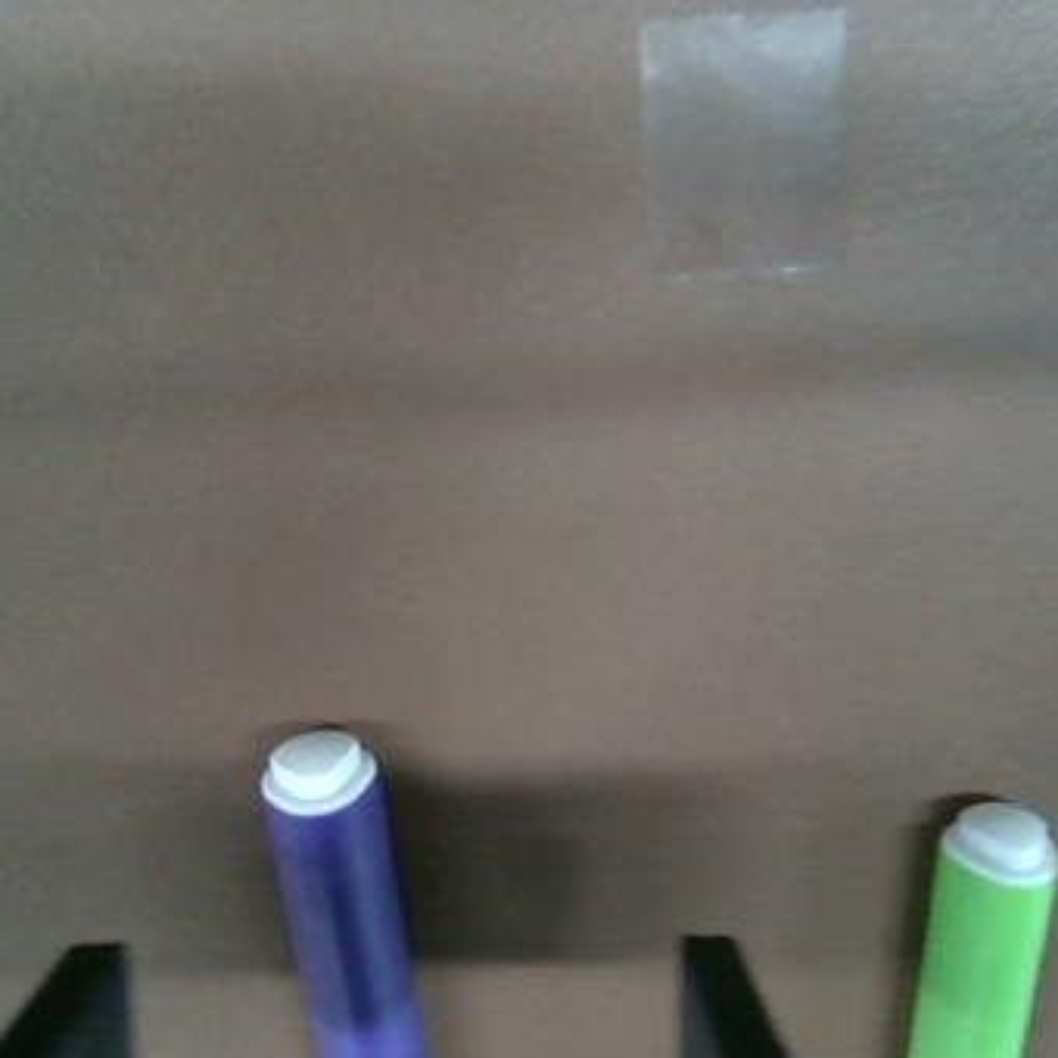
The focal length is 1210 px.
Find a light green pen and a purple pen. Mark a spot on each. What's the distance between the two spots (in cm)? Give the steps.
Light green pen: pixel (994, 857), depth ≈ 16.6 cm
Purple pen: pixel (325, 795), depth ≈ 15.8 cm
Offset across the image ≈ 9.2 cm
Depth offset = 16.6 - 15.8 = 0.8 cm
Straight-line distance = sqrt(offset across the image^2 + depth offset^2) = sqrt(9.2^2 + 0.8^2) = 9.2 cm
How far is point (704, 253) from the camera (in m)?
0.145
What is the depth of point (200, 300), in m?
0.144
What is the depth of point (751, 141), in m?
0.141
